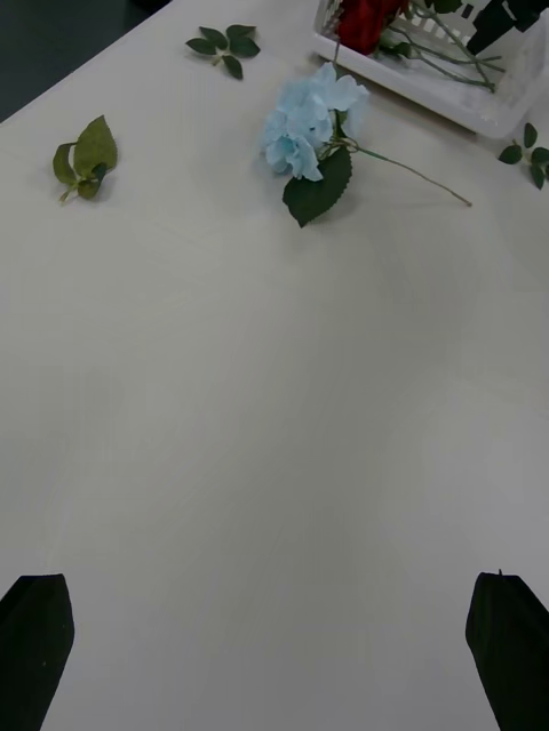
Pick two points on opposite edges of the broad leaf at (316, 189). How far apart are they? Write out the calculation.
True size: about 8.5 cm
Endpoints: (288, 208), (351, 167)
Apparent size = sqrt((351 - 288)^2 + (208 - 167)^2) = 75 px
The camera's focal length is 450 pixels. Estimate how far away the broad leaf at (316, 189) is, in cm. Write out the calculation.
Distance = focal length * true size / apparent size = 450 * 8.5 / 75 = 51.0 cm
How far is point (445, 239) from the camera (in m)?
0.585
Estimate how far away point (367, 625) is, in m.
0.341
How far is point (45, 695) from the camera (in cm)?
8.8
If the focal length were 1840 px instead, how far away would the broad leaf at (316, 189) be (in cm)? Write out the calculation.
Distance = focal length * true size / apparent size = 1840 * 8.5 / 75 = 208.5 cm
